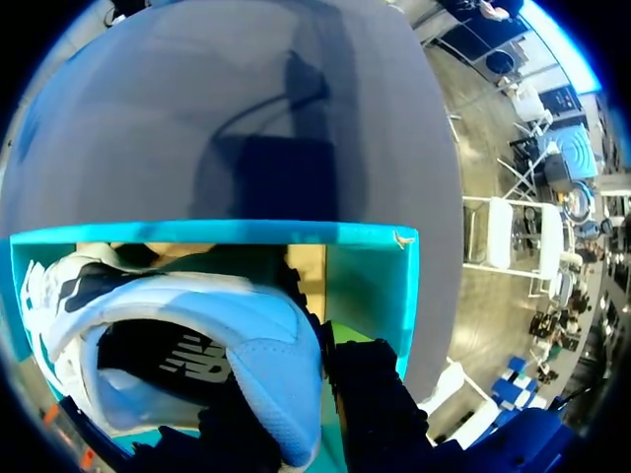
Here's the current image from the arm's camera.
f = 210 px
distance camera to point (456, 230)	27.3 cm.
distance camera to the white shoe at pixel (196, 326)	6.9 cm.
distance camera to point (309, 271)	21.7 cm.
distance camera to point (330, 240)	8.2 cm.
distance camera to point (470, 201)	128.6 cm.
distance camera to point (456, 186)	27.2 cm.
